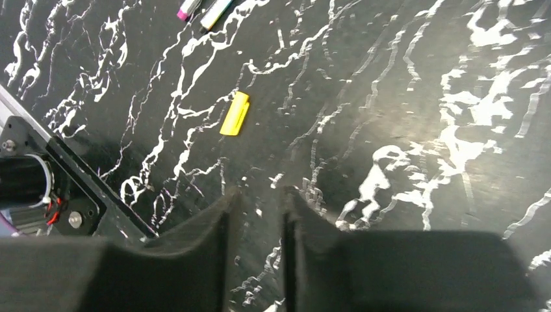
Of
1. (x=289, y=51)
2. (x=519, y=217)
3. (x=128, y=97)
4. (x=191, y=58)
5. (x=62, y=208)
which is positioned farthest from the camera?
(x=62, y=208)

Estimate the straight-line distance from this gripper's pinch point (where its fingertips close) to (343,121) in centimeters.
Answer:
11.8

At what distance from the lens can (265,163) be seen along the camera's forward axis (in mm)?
259

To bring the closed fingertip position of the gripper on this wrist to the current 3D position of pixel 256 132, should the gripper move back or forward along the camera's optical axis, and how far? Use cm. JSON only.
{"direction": "forward", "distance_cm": 11.2}

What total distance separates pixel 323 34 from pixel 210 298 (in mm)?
226

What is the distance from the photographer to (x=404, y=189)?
22.1 cm

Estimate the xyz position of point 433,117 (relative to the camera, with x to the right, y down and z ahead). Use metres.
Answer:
(0.120, -0.032, 0.214)

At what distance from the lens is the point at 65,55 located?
0.342 meters

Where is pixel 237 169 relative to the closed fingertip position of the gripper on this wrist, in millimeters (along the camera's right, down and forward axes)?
(-28, -7, 119)

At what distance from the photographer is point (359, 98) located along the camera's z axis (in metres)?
0.231

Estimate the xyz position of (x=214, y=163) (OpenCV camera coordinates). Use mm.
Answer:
(-60, 4, 276)

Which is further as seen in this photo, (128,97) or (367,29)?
(128,97)

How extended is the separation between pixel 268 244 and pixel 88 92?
0.275 m

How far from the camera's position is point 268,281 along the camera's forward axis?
0.261 meters

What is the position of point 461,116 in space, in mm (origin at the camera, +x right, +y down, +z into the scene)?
(138, -32, 208)

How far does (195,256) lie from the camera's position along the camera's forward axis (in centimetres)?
6.0

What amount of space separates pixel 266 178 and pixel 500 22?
21.3cm

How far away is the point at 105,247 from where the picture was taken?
0.034 m

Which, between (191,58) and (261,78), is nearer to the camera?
(261,78)

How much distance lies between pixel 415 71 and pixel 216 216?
0.644 feet

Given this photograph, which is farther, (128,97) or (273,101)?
(128,97)

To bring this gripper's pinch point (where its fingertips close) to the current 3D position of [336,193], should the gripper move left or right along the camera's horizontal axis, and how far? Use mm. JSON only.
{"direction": "right", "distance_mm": 60}

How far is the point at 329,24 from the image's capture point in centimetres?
23.7

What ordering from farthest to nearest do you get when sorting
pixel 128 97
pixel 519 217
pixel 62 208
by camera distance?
pixel 62 208 → pixel 128 97 → pixel 519 217

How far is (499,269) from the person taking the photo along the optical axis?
0.104 ft

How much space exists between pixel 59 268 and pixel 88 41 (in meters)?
0.387

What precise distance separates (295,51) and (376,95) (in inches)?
3.13
